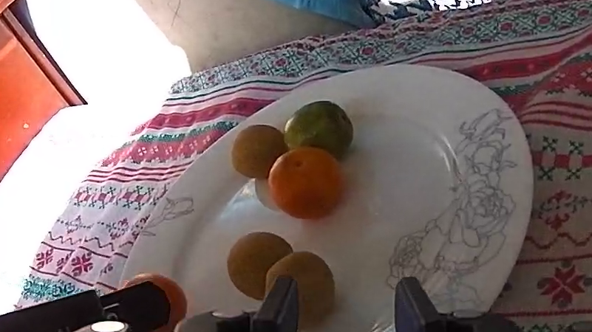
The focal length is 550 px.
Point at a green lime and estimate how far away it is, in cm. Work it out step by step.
Location: (321, 125)
Endpoints: (287, 121), (353, 133)
Size in the image = √((353 - 287)² + (133 - 121)²) = 67 px
True size ≈ 3.2 cm
Depth = focal length × true size / size in the image = 550 × 3.2 / 67 = 26.3 cm
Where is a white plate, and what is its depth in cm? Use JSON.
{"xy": [436, 165], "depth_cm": 23.3}
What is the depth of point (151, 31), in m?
0.433
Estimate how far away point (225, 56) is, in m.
0.421
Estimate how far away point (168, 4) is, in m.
0.403
